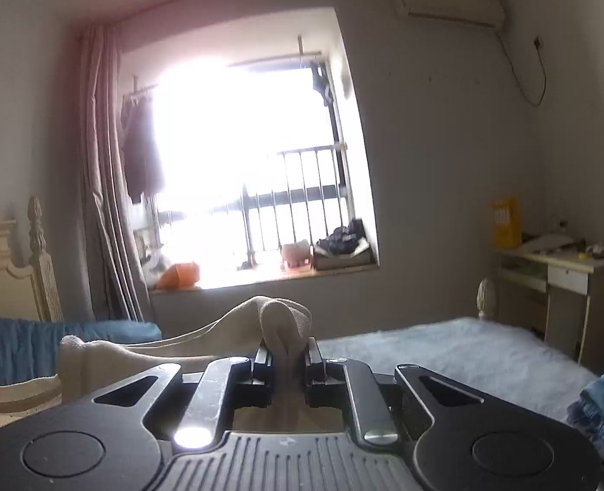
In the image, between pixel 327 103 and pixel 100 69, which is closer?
pixel 100 69

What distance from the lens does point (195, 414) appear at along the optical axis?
0.061 m

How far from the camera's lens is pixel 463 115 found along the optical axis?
5.390 ft

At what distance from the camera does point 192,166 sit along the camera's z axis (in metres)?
2.430

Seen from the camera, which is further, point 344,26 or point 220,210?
point 220,210

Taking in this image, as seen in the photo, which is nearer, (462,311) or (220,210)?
(462,311)

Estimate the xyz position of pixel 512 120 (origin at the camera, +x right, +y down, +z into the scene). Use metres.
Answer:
(1.333, -0.811, 1.611)

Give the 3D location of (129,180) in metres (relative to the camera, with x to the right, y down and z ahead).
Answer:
(-1.156, -0.459, 1.926)

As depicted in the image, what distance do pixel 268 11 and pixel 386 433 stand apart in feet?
7.129

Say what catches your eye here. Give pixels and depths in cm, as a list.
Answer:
- bed (455,352): 85.0 cm

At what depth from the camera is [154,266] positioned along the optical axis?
2.035 m

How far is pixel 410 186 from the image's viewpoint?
1.692 m

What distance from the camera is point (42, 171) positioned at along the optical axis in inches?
52.21

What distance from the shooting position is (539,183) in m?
1.591

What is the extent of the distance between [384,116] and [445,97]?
1.398 feet

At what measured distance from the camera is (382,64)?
65.31 inches

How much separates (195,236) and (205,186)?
16.41 inches

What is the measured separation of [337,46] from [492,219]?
4.711 feet
